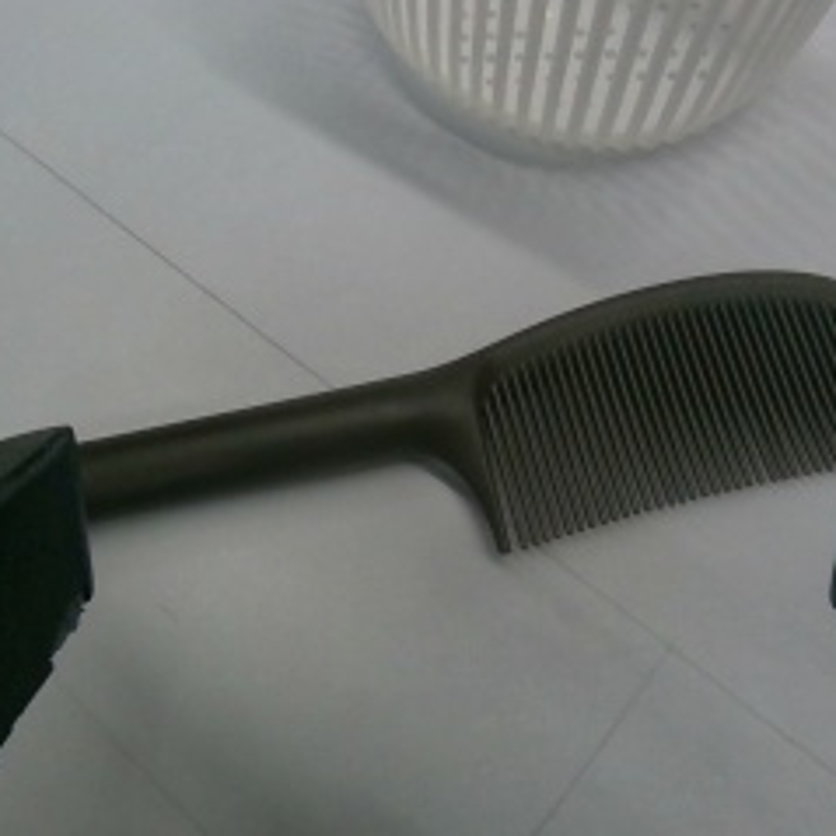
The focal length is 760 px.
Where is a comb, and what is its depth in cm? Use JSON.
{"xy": [711, 386], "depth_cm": 17.5}
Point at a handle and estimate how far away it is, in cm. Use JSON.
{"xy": [355, 424], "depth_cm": 17.0}
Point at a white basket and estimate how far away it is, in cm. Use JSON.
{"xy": [571, 75], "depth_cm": 17.2}
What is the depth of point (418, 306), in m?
0.193
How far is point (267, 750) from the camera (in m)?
0.163
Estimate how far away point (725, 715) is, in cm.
15.7
